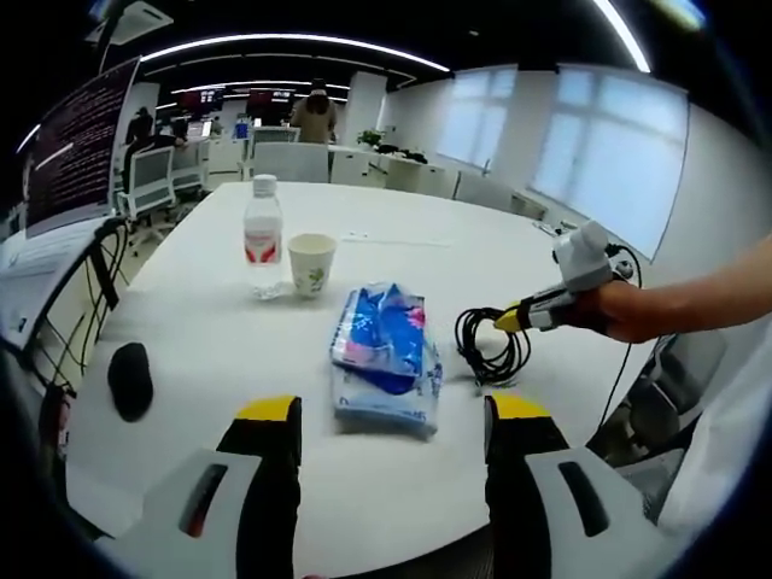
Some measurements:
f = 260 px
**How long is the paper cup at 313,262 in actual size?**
9.5cm

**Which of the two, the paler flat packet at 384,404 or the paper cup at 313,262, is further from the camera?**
the paper cup

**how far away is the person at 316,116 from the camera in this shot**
209.3cm

